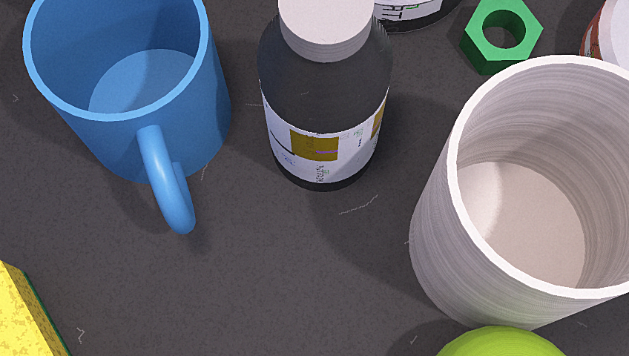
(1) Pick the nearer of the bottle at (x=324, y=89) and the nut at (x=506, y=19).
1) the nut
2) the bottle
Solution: 2
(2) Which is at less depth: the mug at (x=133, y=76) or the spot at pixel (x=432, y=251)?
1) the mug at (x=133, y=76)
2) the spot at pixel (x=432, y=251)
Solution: 2
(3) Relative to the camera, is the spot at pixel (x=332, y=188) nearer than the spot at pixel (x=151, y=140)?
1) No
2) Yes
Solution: 1
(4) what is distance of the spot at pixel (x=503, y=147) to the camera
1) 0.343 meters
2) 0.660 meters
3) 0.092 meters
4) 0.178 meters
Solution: 1
